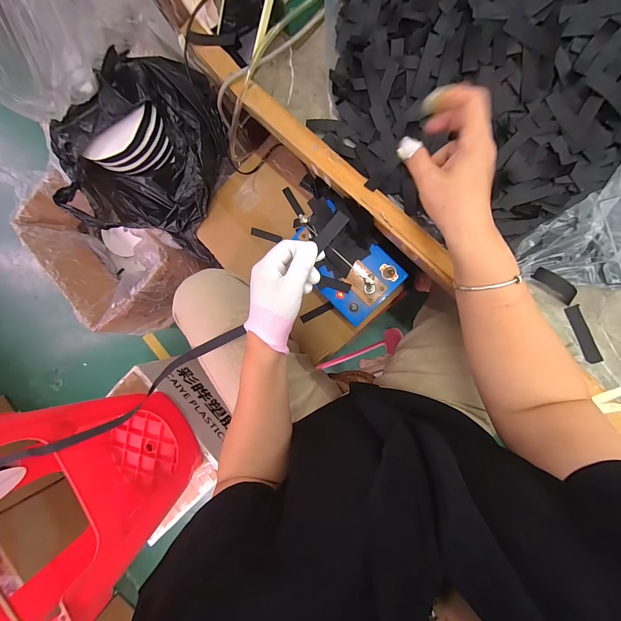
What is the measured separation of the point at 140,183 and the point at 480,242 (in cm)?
66.9

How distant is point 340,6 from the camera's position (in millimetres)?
382

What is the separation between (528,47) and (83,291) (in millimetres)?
1147

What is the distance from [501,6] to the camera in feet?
1.132

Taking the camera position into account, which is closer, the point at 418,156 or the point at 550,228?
the point at 418,156

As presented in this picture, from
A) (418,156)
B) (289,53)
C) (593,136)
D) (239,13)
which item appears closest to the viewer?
(418,156)

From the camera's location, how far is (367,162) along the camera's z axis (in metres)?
0.376

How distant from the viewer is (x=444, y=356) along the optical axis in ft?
1.518

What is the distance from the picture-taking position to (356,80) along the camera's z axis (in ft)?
1.219

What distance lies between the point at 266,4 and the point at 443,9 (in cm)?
21.6

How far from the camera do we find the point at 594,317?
339 mm

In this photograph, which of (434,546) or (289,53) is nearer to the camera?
(434,546)

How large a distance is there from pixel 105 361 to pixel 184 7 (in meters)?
1.419

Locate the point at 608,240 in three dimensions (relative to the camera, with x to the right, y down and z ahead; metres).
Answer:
(0.336, -0.078, 0.324)

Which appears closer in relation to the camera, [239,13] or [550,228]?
[550,228]

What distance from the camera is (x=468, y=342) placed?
0.318 metres

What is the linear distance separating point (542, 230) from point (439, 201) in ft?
0.562

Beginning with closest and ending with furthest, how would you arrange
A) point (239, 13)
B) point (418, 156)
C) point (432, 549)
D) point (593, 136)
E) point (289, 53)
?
point (432, 549), point (418, 156), point (593, 136), point (289, 53), point (239, 13)

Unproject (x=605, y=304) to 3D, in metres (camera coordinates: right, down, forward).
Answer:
(0.350, -0.008, 0.340)

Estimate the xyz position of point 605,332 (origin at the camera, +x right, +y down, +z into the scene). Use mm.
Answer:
(349, 26, 339)

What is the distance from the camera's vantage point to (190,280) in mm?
467

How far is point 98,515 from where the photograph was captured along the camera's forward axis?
0.458 meters

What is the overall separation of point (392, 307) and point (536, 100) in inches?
27.19
